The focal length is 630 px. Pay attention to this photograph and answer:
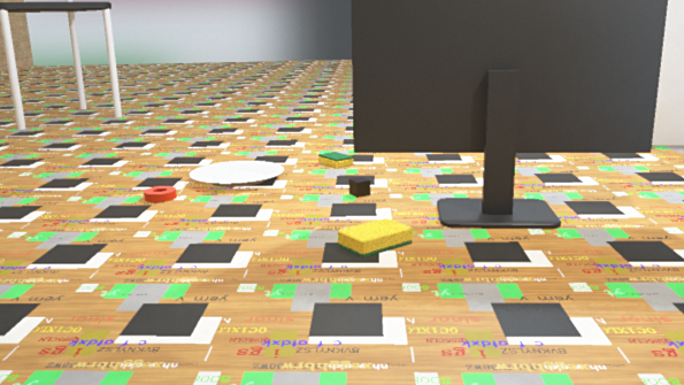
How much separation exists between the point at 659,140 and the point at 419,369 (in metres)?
1.429

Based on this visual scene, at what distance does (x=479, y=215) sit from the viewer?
1196 millimetres

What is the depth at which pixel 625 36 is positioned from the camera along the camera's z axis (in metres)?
1.116

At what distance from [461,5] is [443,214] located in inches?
15.26

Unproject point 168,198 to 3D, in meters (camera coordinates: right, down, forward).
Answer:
(-0.380, 0.013, 1.367)

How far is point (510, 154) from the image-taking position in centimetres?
116.5

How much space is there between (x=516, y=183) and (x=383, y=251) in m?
0.541

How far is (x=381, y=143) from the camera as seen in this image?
3.966 feet

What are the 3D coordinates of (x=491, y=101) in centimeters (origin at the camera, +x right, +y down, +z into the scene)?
(27.1, -16.5, 114.3)

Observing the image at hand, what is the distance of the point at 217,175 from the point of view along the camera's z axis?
1.572 metres

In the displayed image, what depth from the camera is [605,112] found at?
45.47 inches

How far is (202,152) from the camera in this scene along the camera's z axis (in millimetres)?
1869

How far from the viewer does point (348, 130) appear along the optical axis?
2176mm

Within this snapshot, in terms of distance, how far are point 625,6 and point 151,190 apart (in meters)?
1.017
